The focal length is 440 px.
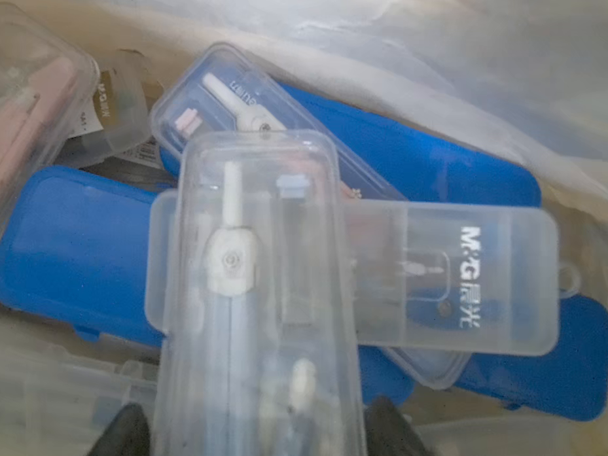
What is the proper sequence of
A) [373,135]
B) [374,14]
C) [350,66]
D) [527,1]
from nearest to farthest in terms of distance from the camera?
[527,1] < [374,14] < [350,66] < [373,135]

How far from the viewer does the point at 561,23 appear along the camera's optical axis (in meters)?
0.085

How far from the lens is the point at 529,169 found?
17.3 cm

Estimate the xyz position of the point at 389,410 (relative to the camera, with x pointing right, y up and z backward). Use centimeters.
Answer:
(1.6, -3.3, -9.4)

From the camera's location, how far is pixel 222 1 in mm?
121

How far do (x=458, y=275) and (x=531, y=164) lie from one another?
0.053 m

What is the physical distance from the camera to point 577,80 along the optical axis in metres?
0.103

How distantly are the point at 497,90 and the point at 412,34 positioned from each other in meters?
0.029

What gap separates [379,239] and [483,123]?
0.048 meters

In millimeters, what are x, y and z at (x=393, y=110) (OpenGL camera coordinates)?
(32, 41, -164)

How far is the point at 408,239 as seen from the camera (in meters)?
0.147

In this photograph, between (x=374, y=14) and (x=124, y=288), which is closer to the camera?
(x=374, y=14)

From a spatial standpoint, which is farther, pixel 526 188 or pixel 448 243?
pixel 526 188

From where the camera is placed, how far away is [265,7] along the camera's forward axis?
117 millimetres

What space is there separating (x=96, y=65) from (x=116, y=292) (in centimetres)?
8.6

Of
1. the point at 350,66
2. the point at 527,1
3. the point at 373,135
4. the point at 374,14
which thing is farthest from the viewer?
the point at 373,135

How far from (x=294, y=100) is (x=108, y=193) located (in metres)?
0.073

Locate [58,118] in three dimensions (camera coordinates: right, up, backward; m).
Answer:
(-0.097, 0.040, -0.160)

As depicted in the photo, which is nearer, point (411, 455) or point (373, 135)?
point (411, 455)

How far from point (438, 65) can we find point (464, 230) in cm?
5.4

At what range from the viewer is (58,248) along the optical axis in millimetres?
146

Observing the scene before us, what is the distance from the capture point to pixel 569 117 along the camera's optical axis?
12.0 centimetres

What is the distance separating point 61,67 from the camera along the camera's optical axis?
155mm
